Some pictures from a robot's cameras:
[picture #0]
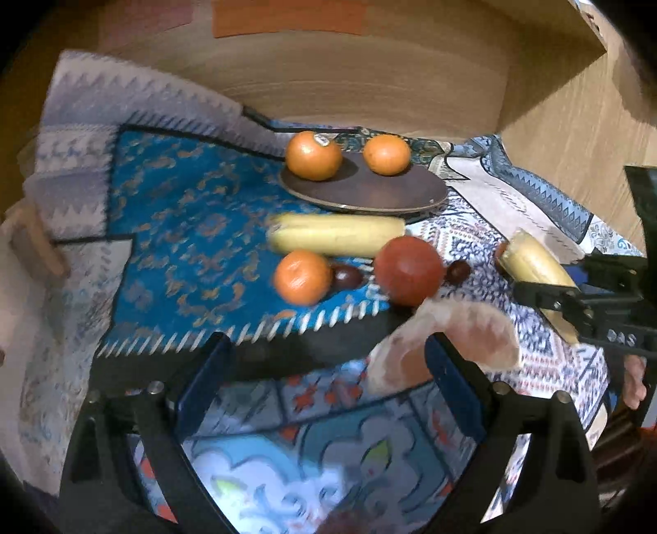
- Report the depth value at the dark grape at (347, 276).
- 0.177 meters
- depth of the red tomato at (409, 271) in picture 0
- 0.147 meters
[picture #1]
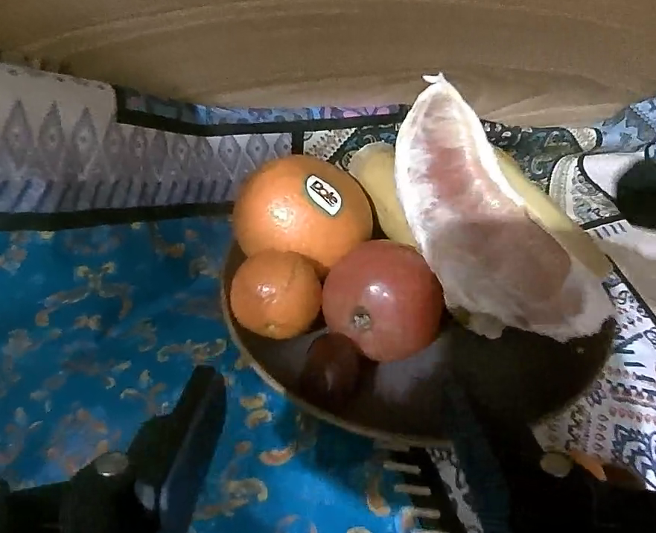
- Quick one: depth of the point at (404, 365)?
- 0.191 meters
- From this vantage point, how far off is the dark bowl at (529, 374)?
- 0.181 meters
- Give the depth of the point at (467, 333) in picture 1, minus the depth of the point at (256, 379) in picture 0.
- 0.079 meters
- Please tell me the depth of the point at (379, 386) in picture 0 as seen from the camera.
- 0.122 meters
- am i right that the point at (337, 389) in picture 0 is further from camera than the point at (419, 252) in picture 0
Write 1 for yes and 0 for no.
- 0
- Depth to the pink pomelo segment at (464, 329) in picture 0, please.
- 0.136 meters
